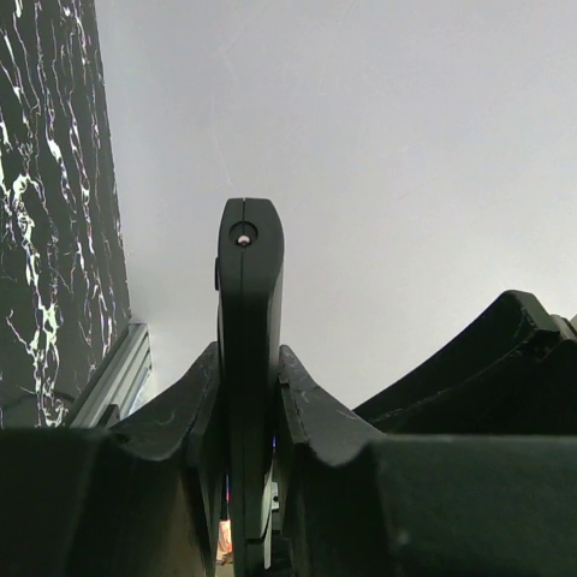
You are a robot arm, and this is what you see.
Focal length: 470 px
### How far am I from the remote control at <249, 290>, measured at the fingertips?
Looks like 6 cm.

